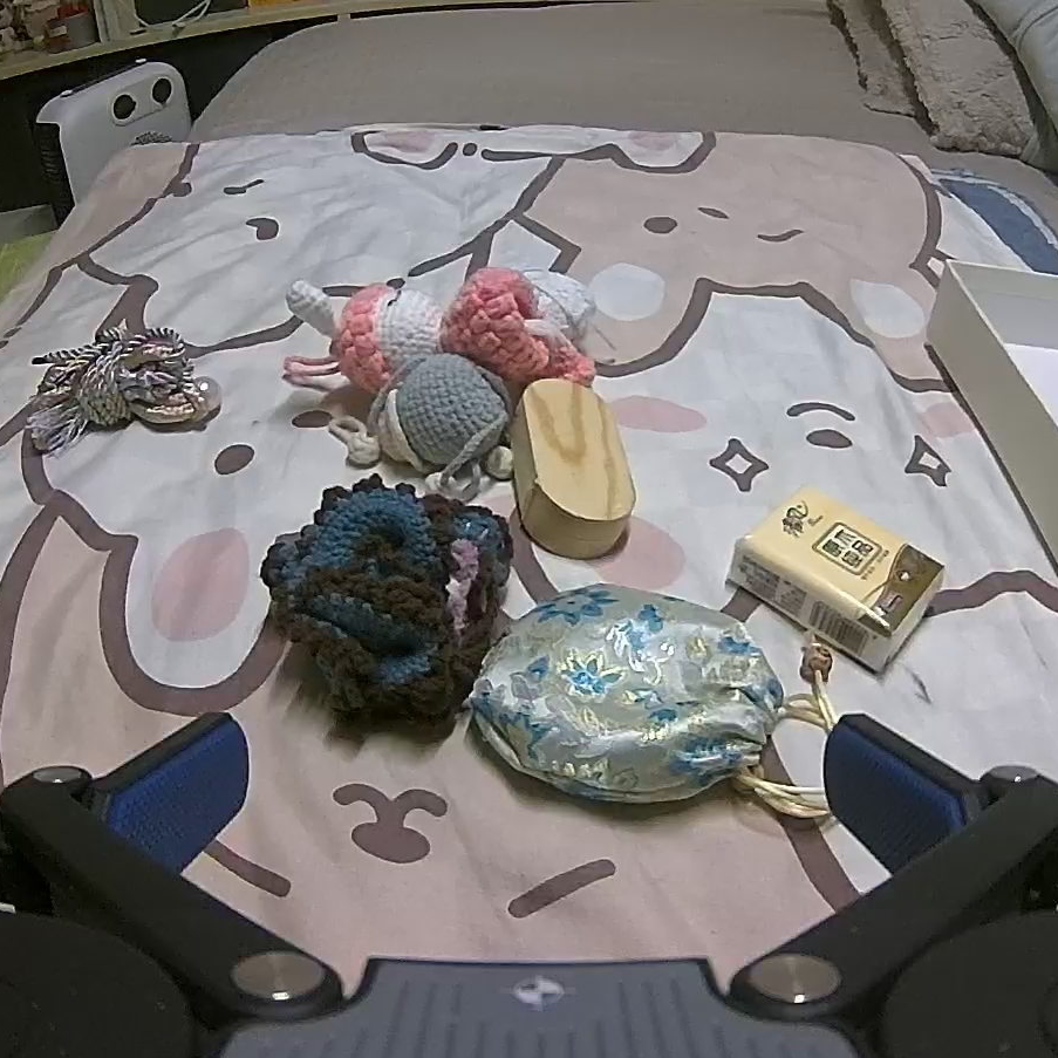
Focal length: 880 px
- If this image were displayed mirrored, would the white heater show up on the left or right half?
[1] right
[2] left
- [1] right
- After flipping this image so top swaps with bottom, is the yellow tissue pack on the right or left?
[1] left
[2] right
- [2] right
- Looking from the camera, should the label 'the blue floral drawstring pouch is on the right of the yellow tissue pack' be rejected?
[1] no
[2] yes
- [2] yes
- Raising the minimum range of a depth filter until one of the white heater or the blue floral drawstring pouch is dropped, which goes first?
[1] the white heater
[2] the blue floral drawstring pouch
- [2] the blue floral drawstring pouch
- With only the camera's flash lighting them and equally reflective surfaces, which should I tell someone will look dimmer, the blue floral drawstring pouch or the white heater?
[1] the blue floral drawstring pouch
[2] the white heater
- [2] the white heater
